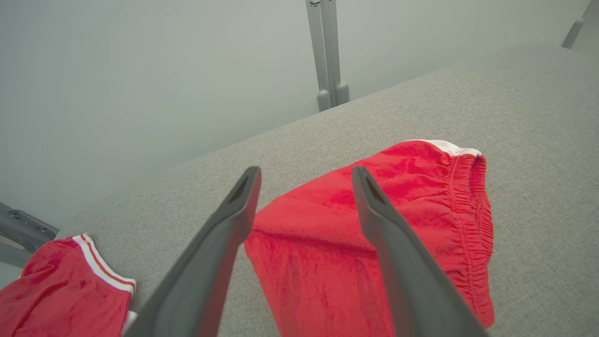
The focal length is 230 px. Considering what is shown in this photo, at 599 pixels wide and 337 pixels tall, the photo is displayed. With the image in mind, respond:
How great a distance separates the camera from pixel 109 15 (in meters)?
0.434

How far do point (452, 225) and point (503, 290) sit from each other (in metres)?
0.086

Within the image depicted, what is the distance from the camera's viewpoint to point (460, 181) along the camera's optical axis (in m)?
0.220

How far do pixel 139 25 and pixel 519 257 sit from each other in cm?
70.6

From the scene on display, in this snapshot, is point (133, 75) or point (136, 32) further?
point (133, 75)

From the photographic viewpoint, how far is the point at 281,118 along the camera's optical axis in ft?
2.392

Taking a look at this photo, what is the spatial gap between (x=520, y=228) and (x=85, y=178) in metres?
0.934

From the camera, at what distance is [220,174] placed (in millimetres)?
362

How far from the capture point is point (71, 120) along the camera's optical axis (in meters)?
0.528

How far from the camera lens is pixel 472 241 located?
6.89 inches

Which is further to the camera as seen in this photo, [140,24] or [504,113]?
[140,24]

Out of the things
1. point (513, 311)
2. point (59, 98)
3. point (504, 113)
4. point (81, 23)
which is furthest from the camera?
point (59, 98)

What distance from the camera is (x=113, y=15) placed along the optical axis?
1.432 feet

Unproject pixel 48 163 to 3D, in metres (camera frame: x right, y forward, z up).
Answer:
(-0.657, 0.569, -0.005)

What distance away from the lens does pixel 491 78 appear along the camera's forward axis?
0.401 m

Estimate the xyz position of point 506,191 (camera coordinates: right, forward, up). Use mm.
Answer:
(234, 251, -34)

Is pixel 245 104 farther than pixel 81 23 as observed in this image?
Yes

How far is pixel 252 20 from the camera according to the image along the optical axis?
52.6cm

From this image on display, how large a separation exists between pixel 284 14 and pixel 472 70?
42.5cm

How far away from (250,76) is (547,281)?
643 millimetres

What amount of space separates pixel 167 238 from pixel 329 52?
0.593 metres

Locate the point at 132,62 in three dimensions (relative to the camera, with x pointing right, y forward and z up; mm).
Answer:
(-372, 500, 221)

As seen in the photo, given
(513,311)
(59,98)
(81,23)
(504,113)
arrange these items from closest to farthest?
(513,311), (504,113), (81,23), (59,98)
